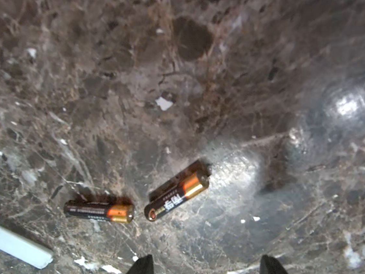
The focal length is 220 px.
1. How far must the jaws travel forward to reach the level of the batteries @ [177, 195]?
Roughly 2.9 cm ahead of the tips.
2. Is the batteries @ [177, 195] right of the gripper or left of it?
Left, judging by the image.
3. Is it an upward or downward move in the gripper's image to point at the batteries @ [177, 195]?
That's a move up.
